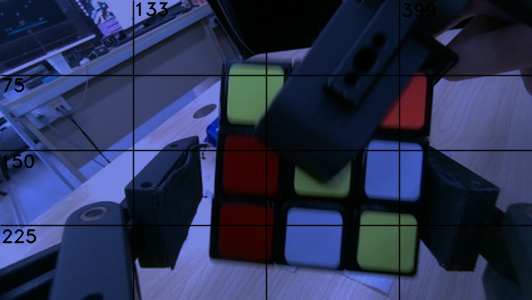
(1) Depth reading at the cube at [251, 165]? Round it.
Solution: 9cm
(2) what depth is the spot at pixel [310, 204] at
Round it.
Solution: 8cm
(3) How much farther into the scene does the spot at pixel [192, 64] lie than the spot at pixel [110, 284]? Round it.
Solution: 173cm
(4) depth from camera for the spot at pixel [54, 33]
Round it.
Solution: 157cm
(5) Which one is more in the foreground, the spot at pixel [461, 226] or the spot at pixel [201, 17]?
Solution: the spot at pixel [461, 226]
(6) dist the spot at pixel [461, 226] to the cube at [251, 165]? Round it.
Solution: 6cm
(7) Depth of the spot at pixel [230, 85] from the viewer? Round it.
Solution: 7cm
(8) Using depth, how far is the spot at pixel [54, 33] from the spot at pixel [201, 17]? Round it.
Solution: 85cm
